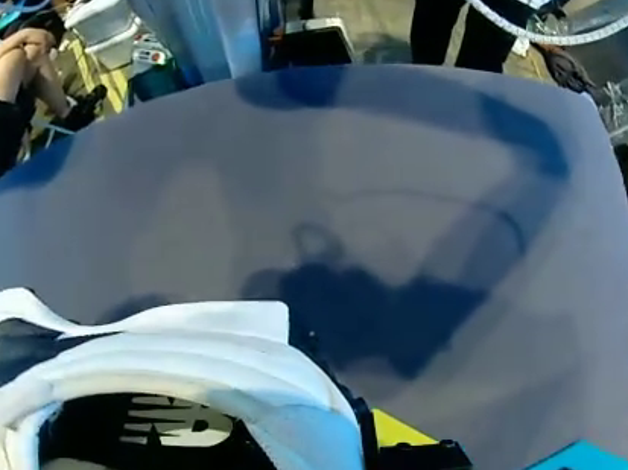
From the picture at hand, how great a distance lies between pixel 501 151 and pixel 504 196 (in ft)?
0.243

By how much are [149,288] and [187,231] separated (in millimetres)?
83

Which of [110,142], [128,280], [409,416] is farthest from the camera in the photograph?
[110,142]

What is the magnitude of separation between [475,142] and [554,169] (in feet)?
0.506

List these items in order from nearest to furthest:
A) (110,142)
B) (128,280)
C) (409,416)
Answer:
(409,416)
(128,280)
(110,142)

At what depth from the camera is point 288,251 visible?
1.207ft

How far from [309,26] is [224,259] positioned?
95.6cm

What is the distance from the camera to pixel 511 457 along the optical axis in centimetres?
31.3

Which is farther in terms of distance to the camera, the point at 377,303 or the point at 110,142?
the point at 110,142

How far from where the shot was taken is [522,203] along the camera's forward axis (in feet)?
1.281

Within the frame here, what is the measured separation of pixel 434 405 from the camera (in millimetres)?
332

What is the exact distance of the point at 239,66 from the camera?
74.6 cm

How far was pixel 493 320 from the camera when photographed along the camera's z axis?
0.355m

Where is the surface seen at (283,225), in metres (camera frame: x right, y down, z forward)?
(-0.035, -0.011, 0.374)

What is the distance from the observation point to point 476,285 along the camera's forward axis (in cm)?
36.4

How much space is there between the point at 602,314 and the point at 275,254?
525 mm

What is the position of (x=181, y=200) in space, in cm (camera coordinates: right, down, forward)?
(-16.5, -4.8, 37.9)

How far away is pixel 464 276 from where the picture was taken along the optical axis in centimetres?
36.6

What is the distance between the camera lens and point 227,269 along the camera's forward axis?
36.2 cm

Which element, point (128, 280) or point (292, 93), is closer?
point (128, 280)

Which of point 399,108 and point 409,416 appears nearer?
point 409,416

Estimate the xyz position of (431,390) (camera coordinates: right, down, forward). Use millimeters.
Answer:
(140, 185, 336)

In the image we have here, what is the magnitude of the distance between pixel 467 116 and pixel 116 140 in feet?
1.678
